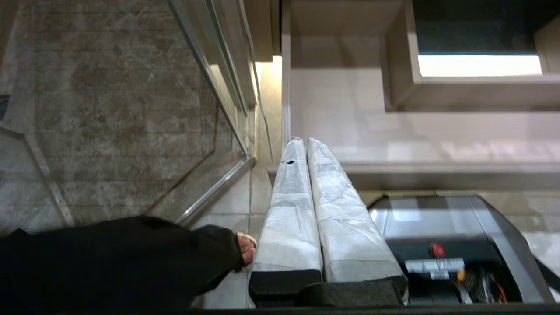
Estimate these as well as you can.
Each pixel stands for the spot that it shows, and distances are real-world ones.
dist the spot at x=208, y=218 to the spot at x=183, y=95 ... 379 millimetres
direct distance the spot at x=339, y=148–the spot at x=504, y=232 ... 365 millimetres
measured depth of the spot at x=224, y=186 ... 788 millimetres
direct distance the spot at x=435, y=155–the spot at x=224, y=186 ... 522 millimetres
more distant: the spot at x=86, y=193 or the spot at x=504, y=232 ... The spot at x=86, y=193
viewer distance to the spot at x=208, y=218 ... 773 millimetres
